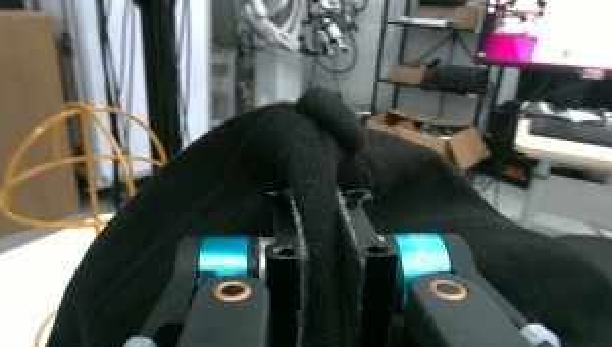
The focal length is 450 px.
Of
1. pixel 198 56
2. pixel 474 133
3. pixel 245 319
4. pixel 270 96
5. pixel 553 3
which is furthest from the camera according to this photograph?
pixel 270 96

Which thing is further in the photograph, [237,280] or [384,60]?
[384,60]

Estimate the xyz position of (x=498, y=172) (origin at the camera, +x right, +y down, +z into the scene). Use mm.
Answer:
(1148, -3, 2778)

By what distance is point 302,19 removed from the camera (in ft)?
10.16

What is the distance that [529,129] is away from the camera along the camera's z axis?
4.564ft

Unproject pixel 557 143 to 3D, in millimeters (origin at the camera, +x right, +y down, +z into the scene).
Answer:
(692, -80, 1295)

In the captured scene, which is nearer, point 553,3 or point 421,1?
point 553,3

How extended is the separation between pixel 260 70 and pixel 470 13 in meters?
1.42

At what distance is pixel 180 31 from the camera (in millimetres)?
1377

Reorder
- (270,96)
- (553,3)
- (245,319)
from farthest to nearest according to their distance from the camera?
1. (270,96)
2. (553,3)
3. (245,319)

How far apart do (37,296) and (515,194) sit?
2568 mm

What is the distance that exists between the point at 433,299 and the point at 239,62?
3.30 metres

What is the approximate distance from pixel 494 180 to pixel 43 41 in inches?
97.49

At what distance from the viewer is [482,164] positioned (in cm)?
282.4

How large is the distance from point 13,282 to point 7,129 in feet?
4.57

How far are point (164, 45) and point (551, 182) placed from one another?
1396 millimetres

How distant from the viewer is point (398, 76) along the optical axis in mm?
3240

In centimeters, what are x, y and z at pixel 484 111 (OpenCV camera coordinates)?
(114.0, -39.8, 299.1)

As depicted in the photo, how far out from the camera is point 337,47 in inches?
122.45

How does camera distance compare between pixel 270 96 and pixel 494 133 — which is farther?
pixel 270 96

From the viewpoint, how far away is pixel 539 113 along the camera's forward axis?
1.54 meters

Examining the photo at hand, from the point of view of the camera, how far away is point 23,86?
64.41 inches

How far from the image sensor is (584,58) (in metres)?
1.32
